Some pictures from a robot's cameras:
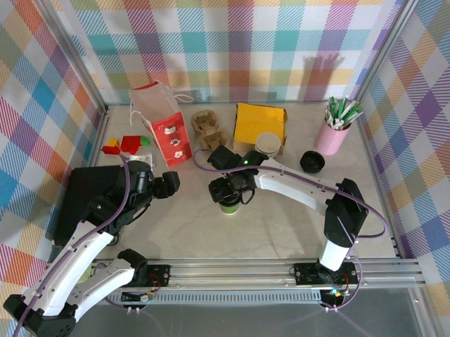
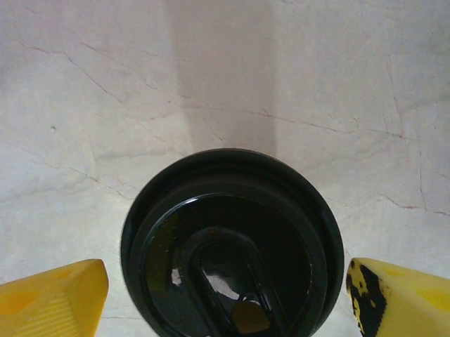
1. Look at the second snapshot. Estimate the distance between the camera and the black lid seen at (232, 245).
97 millimeters.
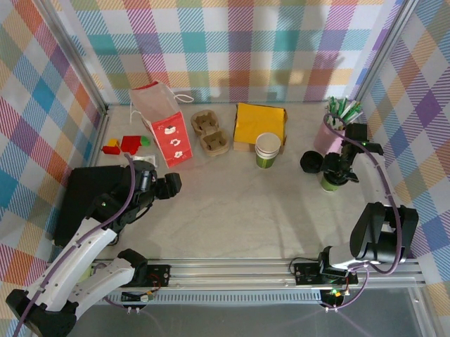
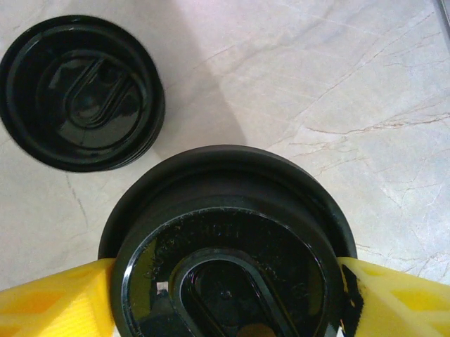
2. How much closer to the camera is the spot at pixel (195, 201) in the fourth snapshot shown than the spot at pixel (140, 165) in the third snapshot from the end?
145 millimeters.
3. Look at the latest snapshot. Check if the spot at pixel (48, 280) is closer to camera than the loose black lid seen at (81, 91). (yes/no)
Yes.
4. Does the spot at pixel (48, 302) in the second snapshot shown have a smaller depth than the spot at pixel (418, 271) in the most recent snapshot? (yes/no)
Yes.
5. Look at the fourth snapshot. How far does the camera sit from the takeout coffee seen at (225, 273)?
87 millimeters.
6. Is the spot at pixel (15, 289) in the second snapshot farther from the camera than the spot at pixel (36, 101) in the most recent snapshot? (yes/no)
No.
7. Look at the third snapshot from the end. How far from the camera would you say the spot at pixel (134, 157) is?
221 millimeters.
